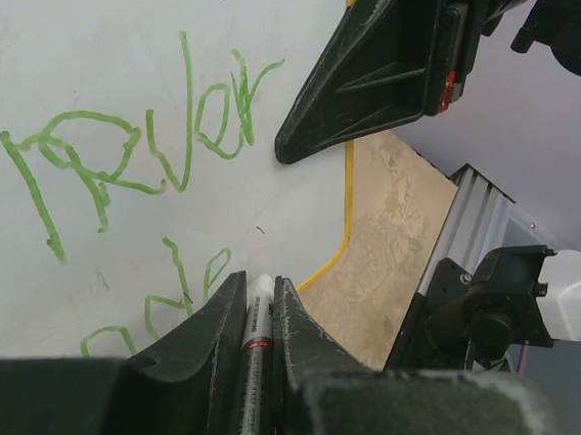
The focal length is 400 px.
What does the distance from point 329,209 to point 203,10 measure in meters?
0.12

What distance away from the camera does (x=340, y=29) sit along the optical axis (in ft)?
0.55

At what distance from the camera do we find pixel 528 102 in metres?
0.53

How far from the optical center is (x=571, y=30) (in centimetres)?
20.2

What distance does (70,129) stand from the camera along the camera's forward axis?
0.11 metres

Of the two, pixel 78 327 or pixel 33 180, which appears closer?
pixel 33 180

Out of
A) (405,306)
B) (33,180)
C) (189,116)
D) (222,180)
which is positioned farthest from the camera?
(405,306)

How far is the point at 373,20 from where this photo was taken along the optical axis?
0.524ft

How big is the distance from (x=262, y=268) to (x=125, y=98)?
0.357ft

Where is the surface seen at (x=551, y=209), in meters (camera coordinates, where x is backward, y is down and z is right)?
(-0.615, -0.012, 0.402)

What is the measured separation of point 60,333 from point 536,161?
0.63 m

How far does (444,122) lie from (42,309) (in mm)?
595

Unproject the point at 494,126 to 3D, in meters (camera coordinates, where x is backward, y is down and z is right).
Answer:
(-0.569, -0.130, 0.290)

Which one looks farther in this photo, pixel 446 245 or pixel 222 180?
pixel 446 245

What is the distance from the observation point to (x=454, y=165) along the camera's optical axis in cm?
64.9

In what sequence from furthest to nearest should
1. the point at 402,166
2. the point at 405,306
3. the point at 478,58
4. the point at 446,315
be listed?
the point at 402,166
the point at 478,58
the point at 405,306
the point at 446,315

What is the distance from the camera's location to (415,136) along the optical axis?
645 mm

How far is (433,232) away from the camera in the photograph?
21.68 inches

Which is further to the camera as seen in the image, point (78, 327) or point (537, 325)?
point (537, 325)

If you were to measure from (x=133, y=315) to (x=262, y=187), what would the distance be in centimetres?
7.5

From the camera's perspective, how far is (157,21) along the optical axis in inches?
4.59

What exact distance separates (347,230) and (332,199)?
0.03 metres

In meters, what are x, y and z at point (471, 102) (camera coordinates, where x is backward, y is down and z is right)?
(-0.563, -0.162, 0.254)
